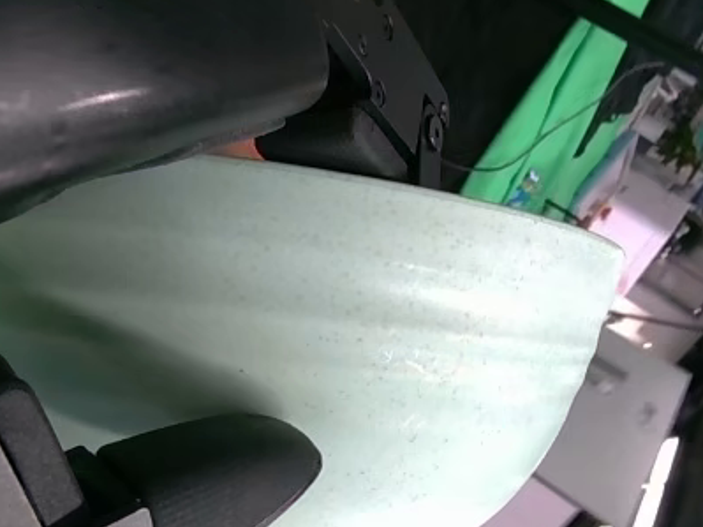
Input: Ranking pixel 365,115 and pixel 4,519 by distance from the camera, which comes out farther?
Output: Pixel 365,115.
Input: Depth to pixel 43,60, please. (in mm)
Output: Approx. 52 mm.
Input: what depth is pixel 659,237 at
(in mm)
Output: Approx. 1822 mm.
